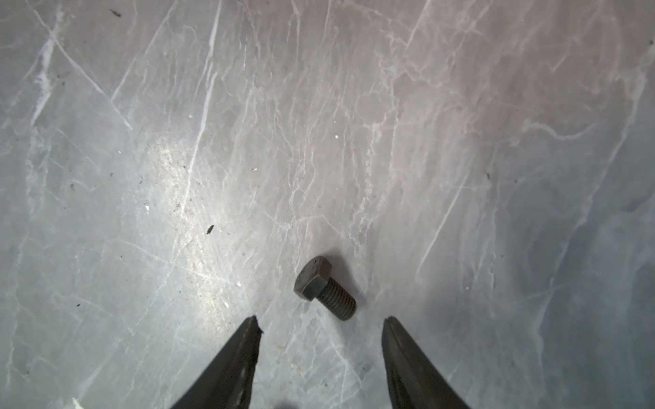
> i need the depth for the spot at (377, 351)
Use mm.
138
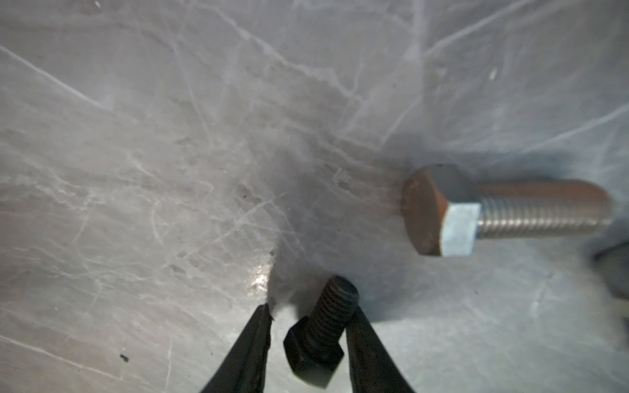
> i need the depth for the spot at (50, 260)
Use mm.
109
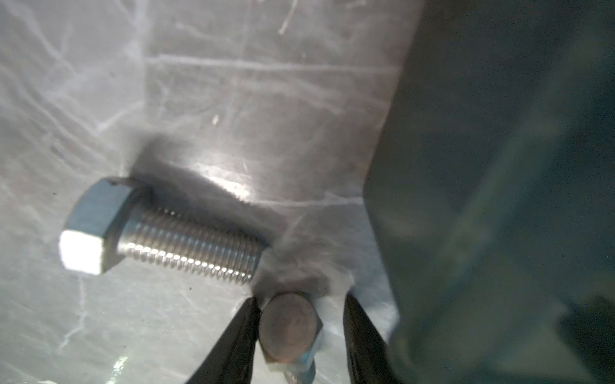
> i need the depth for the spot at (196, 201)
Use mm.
74
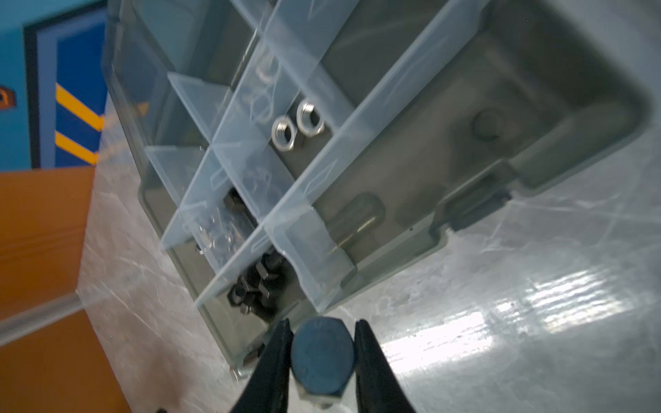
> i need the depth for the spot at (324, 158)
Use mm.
119
